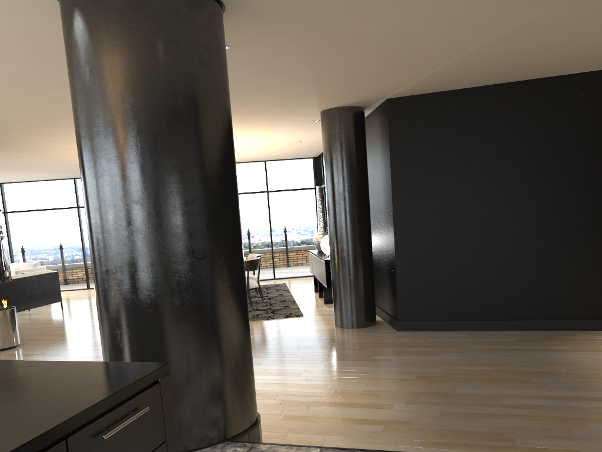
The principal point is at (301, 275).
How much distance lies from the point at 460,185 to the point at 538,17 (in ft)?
7.82

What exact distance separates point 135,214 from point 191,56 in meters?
0.90

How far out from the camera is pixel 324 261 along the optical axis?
26.0 ft

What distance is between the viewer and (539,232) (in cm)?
570

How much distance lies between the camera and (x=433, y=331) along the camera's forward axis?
6156 millimetres

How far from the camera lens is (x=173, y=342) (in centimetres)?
285

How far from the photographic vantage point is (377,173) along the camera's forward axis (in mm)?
6708

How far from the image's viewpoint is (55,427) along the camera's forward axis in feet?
3.89

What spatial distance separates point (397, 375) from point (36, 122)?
4.80 m

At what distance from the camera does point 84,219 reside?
1277cm

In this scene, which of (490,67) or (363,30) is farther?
(490,67)

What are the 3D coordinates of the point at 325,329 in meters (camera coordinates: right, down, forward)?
(0.32, 0.69, 6.64)

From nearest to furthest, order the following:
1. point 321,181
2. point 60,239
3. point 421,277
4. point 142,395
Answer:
point 142,395 < point 421,277 < point 321,181 < point 60,239

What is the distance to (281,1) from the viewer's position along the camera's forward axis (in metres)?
3.03

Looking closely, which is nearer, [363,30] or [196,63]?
[196,63]

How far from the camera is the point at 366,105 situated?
6307 millimetres

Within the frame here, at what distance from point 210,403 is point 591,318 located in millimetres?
4577

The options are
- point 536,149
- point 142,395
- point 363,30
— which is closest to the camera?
point 142,395

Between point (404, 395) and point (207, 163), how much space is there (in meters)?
2.43

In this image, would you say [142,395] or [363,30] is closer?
[142,395]

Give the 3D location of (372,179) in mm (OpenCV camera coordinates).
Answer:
(962, -1291, 6989)

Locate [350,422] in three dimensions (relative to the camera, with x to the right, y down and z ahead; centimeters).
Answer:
(36, 105, 371)

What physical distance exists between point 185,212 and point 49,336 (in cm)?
573
